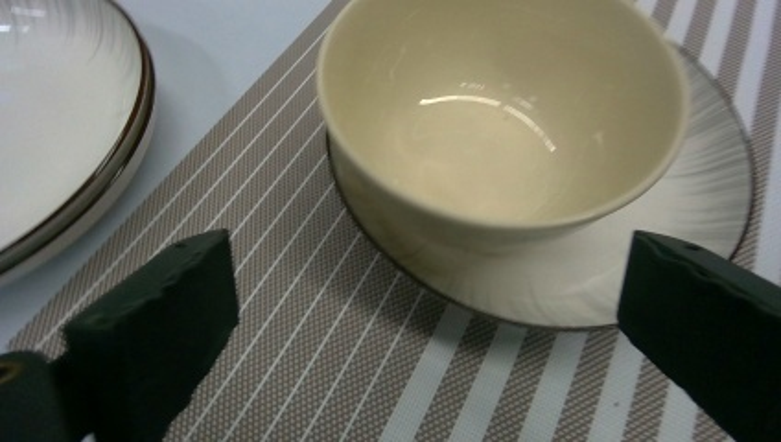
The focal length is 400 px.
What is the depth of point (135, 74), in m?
0.194
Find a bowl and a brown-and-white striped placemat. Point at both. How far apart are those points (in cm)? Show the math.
Bowl: pixel (505, 104), depth ≈ 19.7 cm
Brown-and-white striped placemat: pixel (360, 361), depth ≈ 16.1 cm
Difference in the image plane ≈ 13.4 cm
Depth difference = 19.7 - 16.1 = 3.6 cm
Straight-line distance = √(difference in the image plane² + depth difference²) = √(13.4² + 3.6²) = 13.9 cm
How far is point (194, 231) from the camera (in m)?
0.187
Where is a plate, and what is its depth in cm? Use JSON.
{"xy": [549, 284], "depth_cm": 16.5}
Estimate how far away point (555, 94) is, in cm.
18.1
